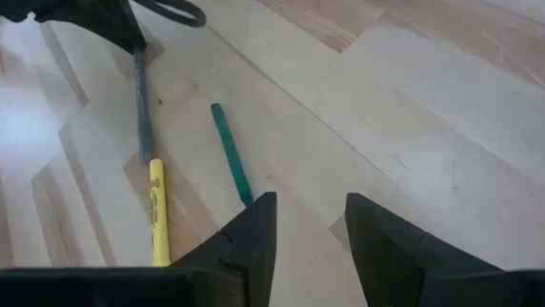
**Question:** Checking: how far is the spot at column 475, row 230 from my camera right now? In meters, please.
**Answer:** Roughly 0.143 m.

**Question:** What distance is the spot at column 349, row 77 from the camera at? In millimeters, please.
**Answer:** It's roughly 202 mm from the lens.

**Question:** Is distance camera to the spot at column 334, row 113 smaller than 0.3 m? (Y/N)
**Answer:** Y

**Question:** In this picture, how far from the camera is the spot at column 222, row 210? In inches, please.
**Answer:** I'd estimate 8.0 in.

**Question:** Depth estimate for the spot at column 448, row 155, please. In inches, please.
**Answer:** That's 6.3 in.

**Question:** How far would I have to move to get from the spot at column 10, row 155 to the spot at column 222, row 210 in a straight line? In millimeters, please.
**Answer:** 270 mm

